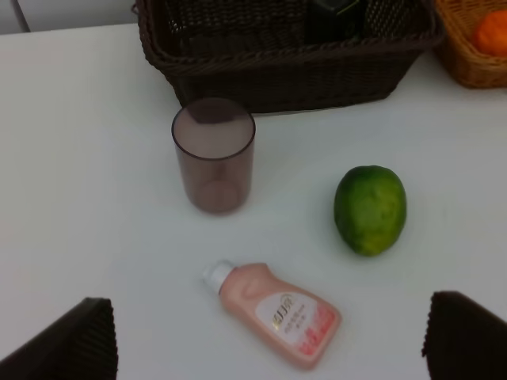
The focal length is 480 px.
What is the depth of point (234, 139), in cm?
42.6
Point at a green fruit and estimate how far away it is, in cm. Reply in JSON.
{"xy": [370, 209], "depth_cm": 40.7}
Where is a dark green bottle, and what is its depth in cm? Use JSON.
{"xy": [334, 17], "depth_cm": 49.6}
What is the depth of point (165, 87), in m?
0.549
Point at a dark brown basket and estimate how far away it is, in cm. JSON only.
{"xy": [293, 75], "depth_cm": 47.5}
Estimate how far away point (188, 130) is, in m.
0.409
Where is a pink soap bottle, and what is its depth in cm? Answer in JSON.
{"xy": [273, 311], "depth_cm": 37.9}
